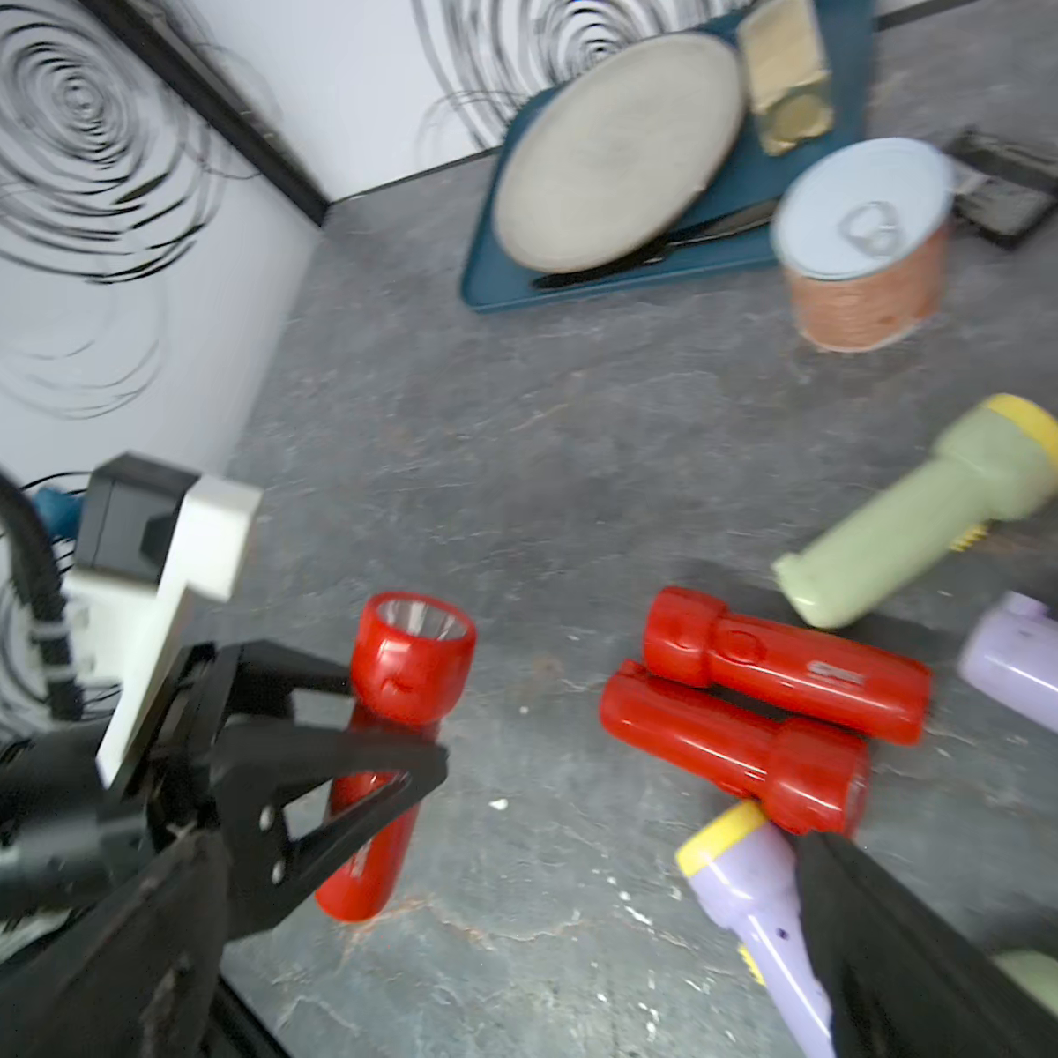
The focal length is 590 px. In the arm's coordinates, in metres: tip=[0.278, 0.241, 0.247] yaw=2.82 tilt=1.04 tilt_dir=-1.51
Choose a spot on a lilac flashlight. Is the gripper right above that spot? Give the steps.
Lilac flashlight: at (735, 857)
Spot straight below the gripper: (772, 855)
Error right in the image ≈ -0.013 m
Error up in the image ≈ -0.001 m
Image right, in the arm's axes = (cos(yaw), sin(yaw)) = (cos(2.82), sin(2.82)) = (-0.949, 0.316)
Image up, in the arm's axes = (-sin(yaw), cos(yaw)) = (-0.316, -0.949)
Move = error right × image right + error up × image up = -0.013 × (-0.949, 0.316) + (-0.001) × (-0.316, -0.949) = (0.013, -0.003) m
New position = tip + move = (0.278, 0.241) + (0.013, -0.003) = (0.291, 0.238) m
Distance to move = √(0.013² + (-0.003)²) = 0.013 m
Lined up (within 0.02 m)? 0.013 < 0.02, so yes
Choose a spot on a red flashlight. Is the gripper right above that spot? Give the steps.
Red flashlight: at (806, 670)
Spot straight below the gripper: (772, 855)
Error right in the image ≈ 0.028 m
Error up in the image ≈ 0.068 m
Image right, in the arm's axes = (cos(yaw), sin(yaw)) = (cos(2.82), sin(2.82)) = (-0.949, 0.316)
Image up, in the arm's axes = (-sin(yaw), cos(yaw)) = (-0.316, -0.949)
Move = error right × image right + error up × image up = 0.028 × (-0.949, 0.316) + 0.068 × (-0.316, -0.949) = (-0.048, -0.056) m
New position = tip + move = (0.278, 0.241) + (-0.048, -0.056) = (0.230, 0.185) m
Distance to move = √((-0.048)² + (-0.056)²) = 0.074 m
Lined up (within 0.02 m)? 0.074 ≥ 0.02, so no
